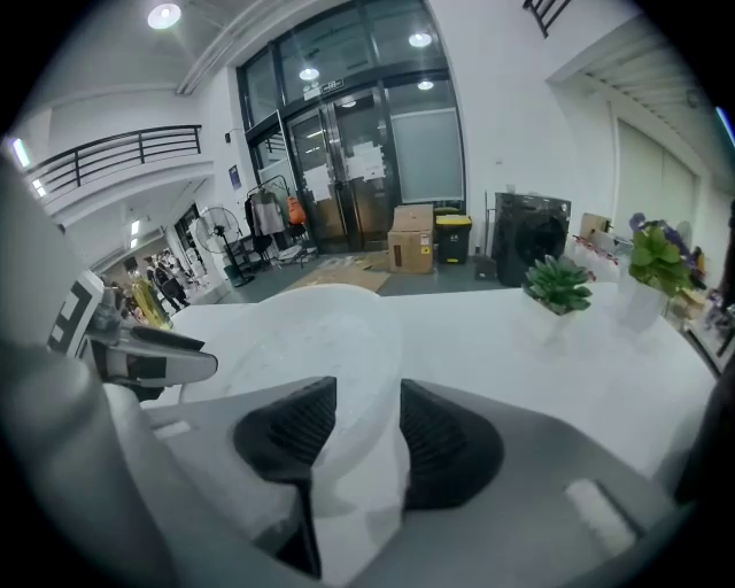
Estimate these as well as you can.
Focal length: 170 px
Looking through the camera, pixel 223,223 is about 2.87m away.
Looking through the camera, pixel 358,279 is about 2.00m away.
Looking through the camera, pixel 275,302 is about 0.17m away.
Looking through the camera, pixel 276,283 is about 2.42m away.
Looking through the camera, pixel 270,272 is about 2.91m away.
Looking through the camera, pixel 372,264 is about 2.29m away.
